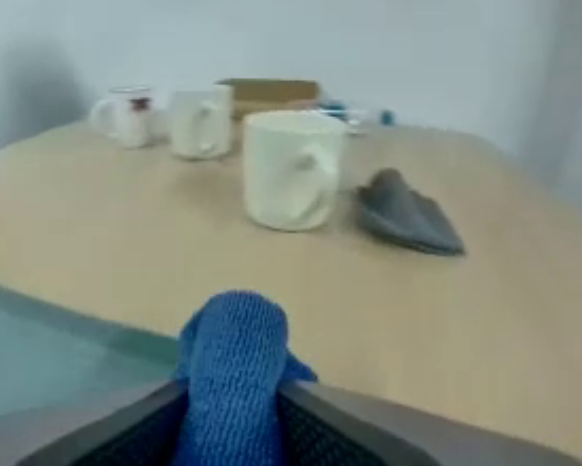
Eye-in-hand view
the depth at the point at [460, 168]?
47.7 cm
Which has the larger depth value, the point at [41, 43] or the point at [7, 276]?
The point at [41, 43]
For this image, determine the depth of the point at [231, 225].
27.7 cm
